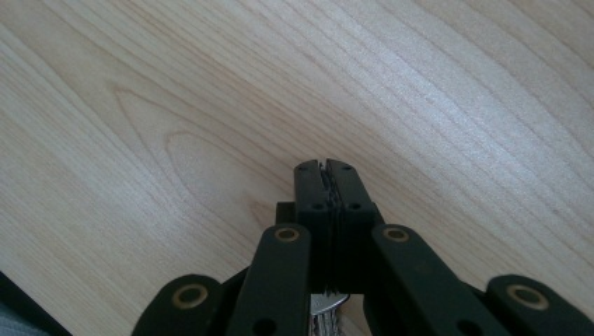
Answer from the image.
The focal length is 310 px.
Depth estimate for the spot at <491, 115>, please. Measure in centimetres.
around 10.4 cm
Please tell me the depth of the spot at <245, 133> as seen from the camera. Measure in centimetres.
around 11.5 cm
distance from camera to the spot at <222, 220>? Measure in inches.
around 4.7 in
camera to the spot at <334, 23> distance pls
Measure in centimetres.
around 10.7 cm
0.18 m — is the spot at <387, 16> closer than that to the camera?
yes
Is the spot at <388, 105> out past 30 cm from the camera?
no
